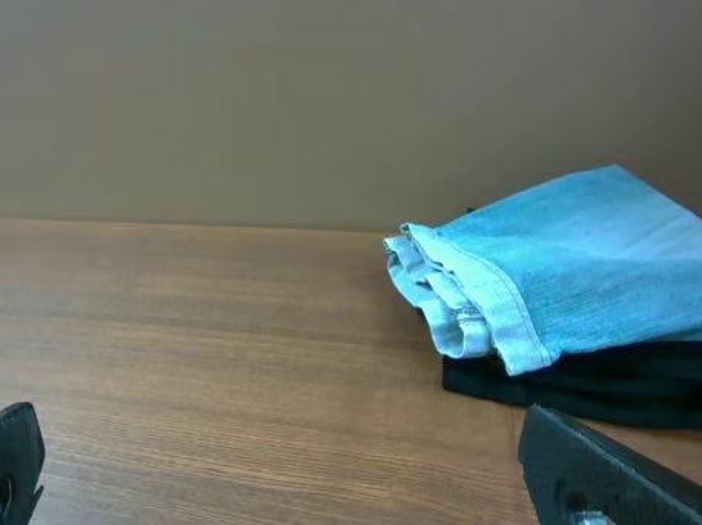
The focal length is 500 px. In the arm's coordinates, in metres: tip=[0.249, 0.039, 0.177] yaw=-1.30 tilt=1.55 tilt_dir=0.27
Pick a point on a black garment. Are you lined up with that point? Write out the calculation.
Black garment: at (676, 384)
Going straight down, the gripper lands: below the image
Offset right in the image ≈ 0.251 m
Offset up in the image ≈ 0.191 m
Image right, in the arm's axes = (cos(yaw), sin(yaw)) = (cos(-1.30), sin(-1.30)) = (0.267, -0.964)
Image up, in the arm's axes = (-sin(yaw), cos(yaw)) = (0.964, 0.267)
Move = offset right × image right + offset up × image up = 0.251 × (0.267, -0.964) + 0.191 × (0.964, 0.267) = (0.251, -0.191) m
Target = tip + move = (0.249, 0.039) + (0.251, -0.191) = (0.500, -0.152) m
Length of the move = √(0.251² + (-0.191)²) = 0.315 m
Lined up (within 0.02 m)? 0.315 ≥ 0.02, so no
